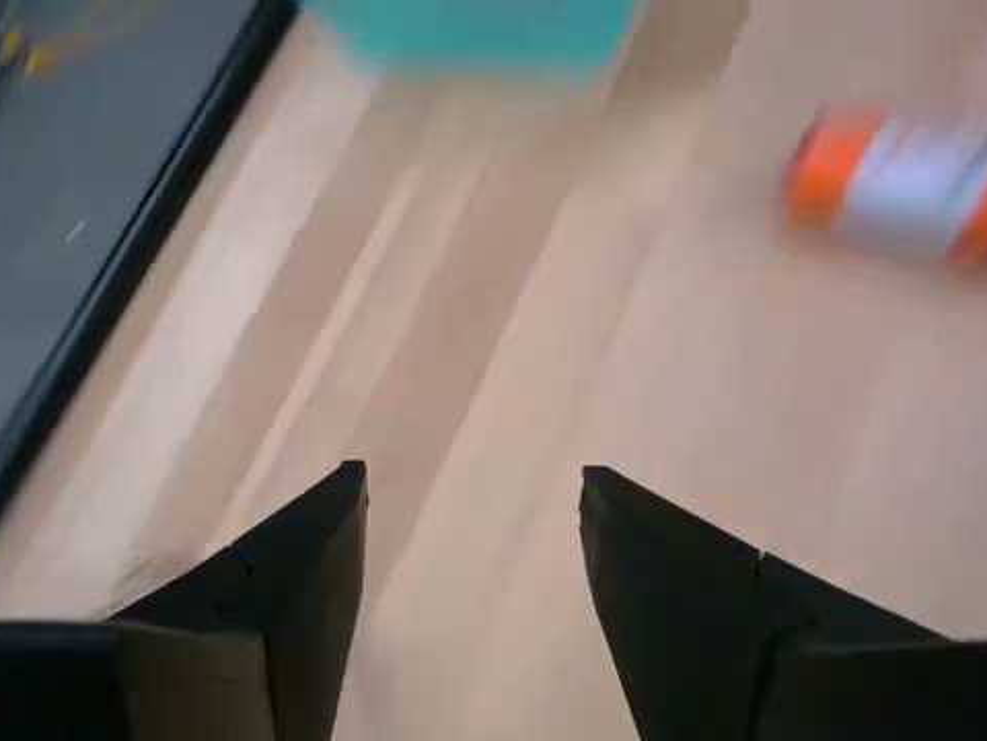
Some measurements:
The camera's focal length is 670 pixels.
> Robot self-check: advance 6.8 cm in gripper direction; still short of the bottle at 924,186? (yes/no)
Yes
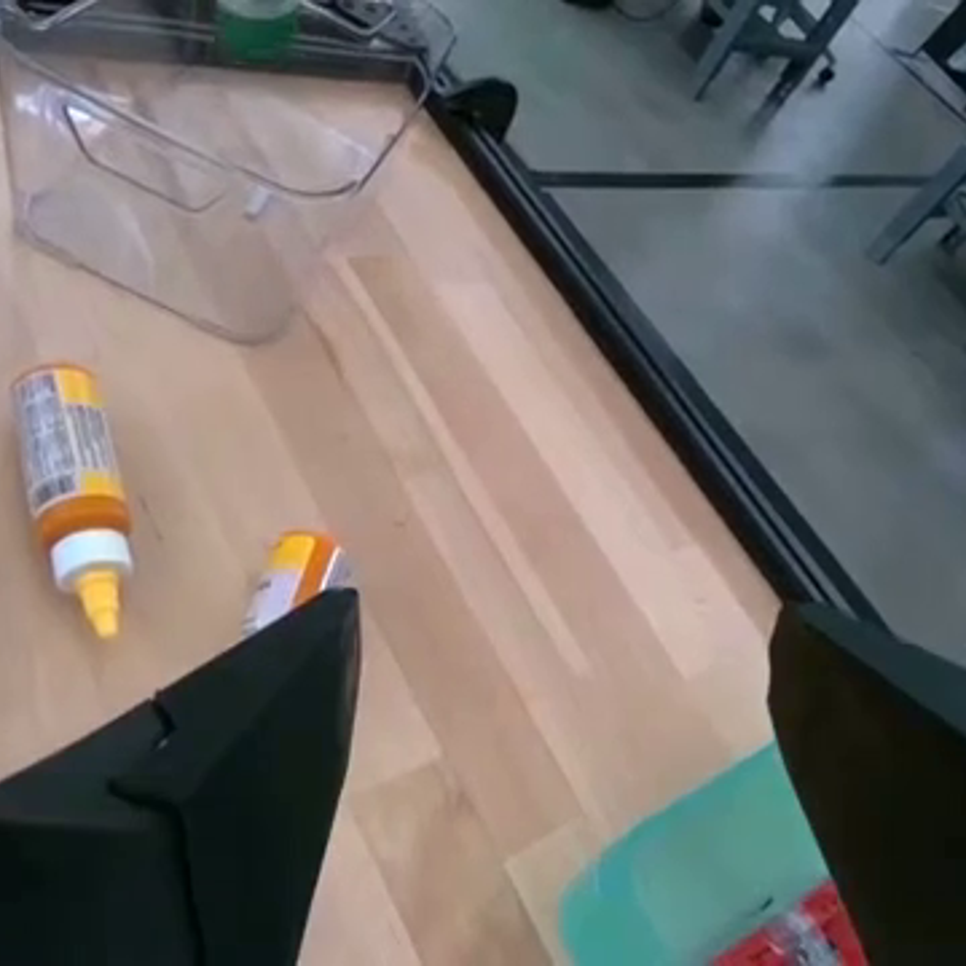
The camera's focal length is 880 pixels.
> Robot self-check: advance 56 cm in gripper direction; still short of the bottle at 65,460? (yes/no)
No
